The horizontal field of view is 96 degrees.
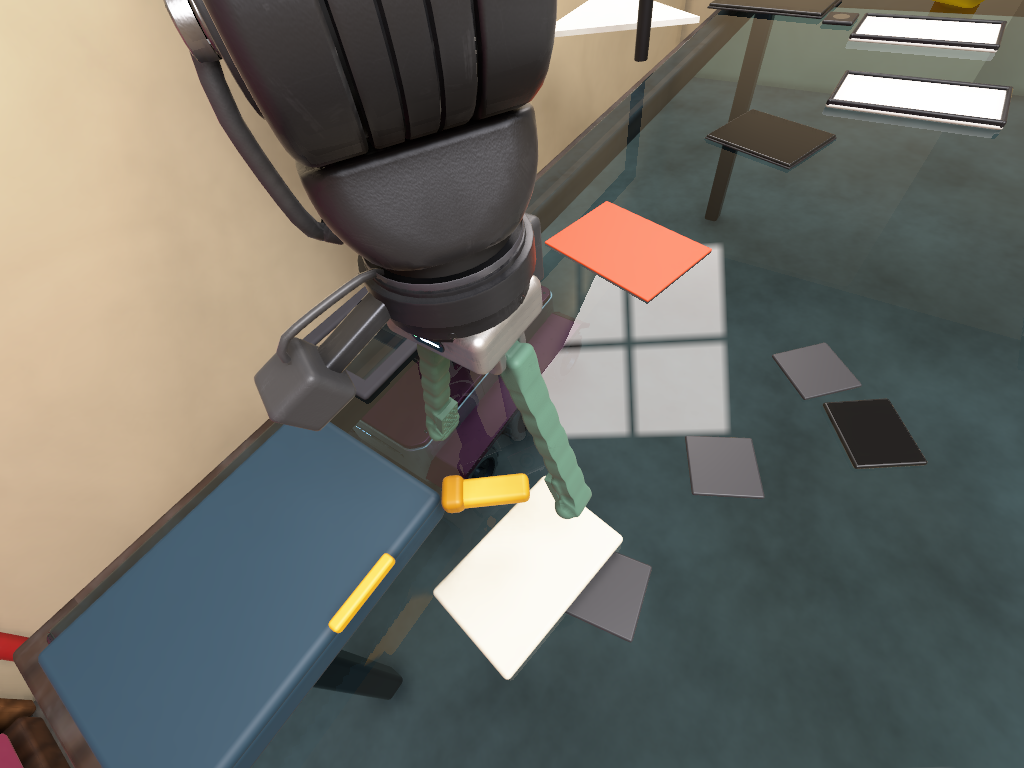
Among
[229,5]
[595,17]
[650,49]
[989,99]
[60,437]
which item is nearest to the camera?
[229,5]

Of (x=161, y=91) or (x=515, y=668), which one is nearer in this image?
(x=515, y=668)

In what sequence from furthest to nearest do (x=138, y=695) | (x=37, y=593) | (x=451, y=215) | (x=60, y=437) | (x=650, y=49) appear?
(x=650, y=49), (x=37, y=593), (x=60, y=437), (x=138, y=695), (x=451, y=215)

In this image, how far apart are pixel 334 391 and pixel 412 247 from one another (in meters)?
0.06

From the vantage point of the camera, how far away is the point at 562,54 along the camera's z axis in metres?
1.74

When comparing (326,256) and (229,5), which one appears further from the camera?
(326,256)

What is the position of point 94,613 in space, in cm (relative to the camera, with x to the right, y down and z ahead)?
(-31.6, 17.4, 34.9)

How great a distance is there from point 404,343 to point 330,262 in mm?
843

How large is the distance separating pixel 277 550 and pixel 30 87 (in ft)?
2.81

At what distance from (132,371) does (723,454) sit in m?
1.13

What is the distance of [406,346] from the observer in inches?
21.54

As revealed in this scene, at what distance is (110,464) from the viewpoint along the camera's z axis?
3.275ft

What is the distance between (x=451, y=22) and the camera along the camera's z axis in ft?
0.33

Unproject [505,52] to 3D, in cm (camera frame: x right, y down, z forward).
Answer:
(-0.2, -7.9, 10.9)

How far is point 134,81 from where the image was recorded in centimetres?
78.6

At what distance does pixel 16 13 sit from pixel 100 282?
398mm

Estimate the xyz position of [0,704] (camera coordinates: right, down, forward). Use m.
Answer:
(-1.098, 0.688, 0.989)

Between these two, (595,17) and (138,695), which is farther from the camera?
(595,17)

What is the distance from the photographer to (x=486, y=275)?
0.16 metres

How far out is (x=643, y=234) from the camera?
63.1 centimetres

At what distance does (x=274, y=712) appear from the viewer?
0.993 feet

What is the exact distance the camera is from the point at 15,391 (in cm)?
81.9

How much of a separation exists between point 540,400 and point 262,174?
0.15 meters
